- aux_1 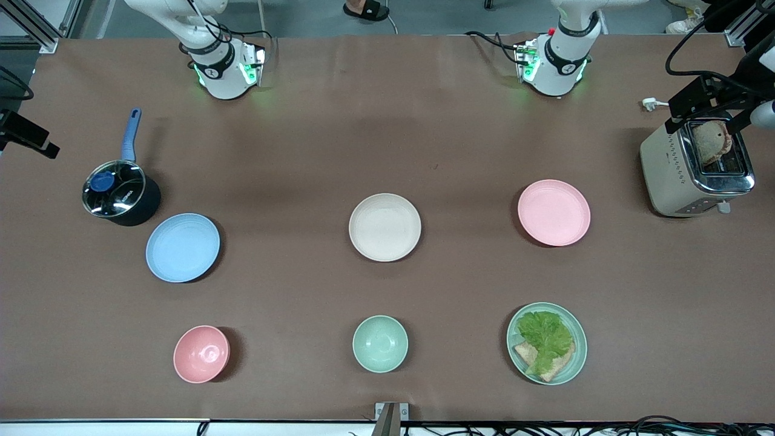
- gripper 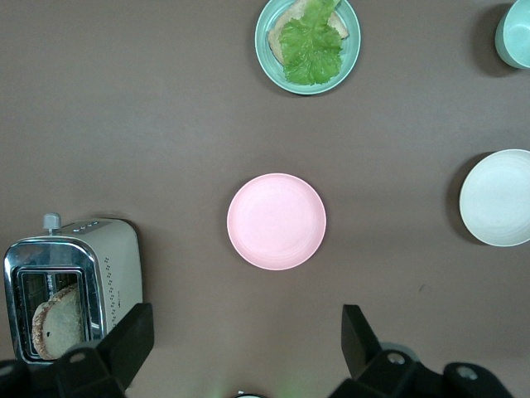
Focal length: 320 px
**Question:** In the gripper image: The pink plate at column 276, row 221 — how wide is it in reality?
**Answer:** approx. 8 inches

